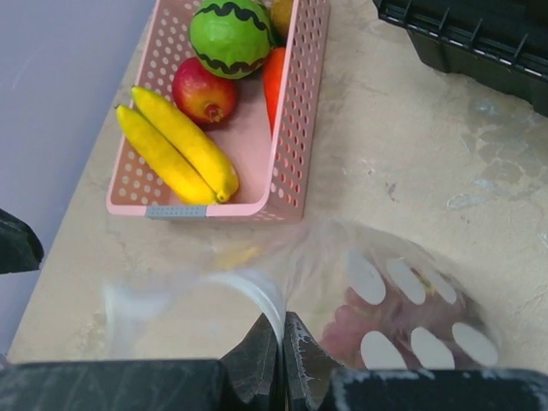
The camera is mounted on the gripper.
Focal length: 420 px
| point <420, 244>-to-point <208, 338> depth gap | 8 cm |
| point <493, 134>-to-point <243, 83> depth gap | 15 cm |
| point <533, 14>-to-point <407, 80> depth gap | 18 cm |
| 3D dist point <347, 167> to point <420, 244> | 11 cm |
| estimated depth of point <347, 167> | 42 cm |
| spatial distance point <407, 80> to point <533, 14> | 18 cm |
